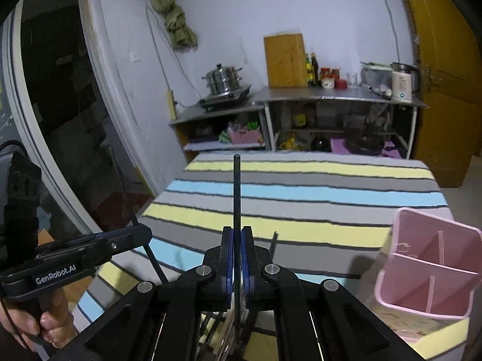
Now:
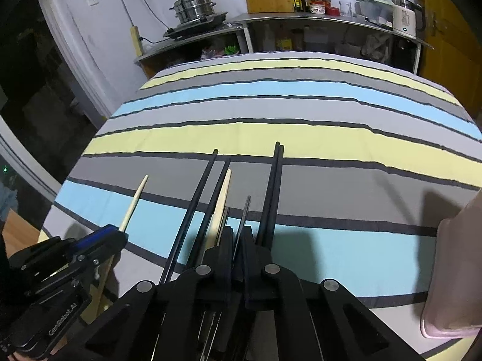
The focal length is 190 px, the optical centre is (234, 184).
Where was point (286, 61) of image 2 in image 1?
[293, 164]
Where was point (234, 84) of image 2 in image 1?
[258, 186]
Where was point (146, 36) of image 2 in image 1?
[180, 100]
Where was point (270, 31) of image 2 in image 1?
[287, 108]
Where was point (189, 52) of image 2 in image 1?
[217, 122]
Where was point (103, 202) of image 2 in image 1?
[175, 252]
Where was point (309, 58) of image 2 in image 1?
[308, 161]
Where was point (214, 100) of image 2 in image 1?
[244, 198]
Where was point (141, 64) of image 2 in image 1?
[174, 127]
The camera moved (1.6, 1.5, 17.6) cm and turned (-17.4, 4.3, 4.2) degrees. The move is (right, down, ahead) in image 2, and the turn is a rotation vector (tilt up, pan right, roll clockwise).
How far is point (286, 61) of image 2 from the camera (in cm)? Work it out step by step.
Match in image 1: (293, 164)
Lens distortion: too large to triangulate
Depth by eye ≈ 27.6 cm
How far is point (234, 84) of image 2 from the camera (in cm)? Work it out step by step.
Match in image 1: (258, 186)
Lens distortion: too large to triangulate
Depth by eye ≈ 25.3 cm
